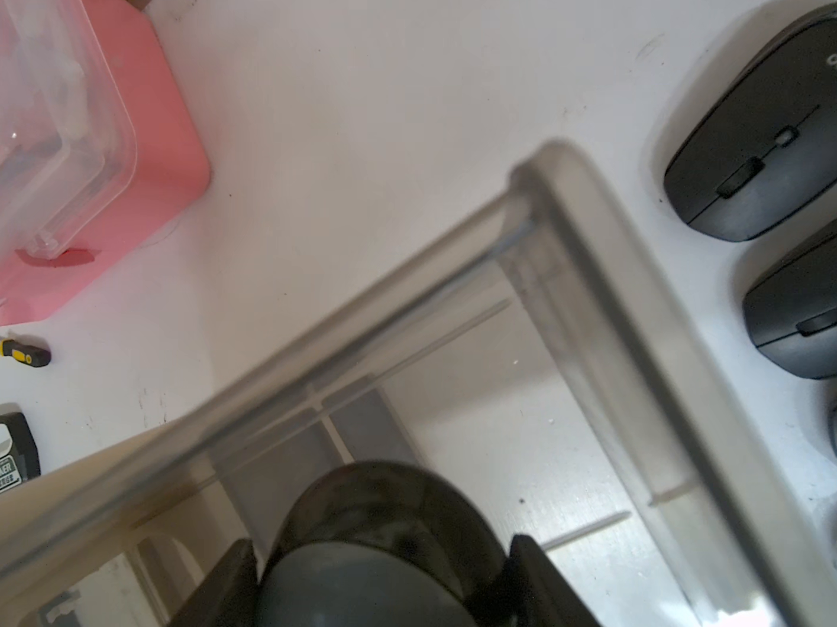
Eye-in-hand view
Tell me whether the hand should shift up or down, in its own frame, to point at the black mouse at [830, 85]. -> up
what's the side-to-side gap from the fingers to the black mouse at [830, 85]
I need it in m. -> right by 0.182
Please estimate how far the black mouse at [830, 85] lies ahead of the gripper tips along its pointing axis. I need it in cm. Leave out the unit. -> 12.4
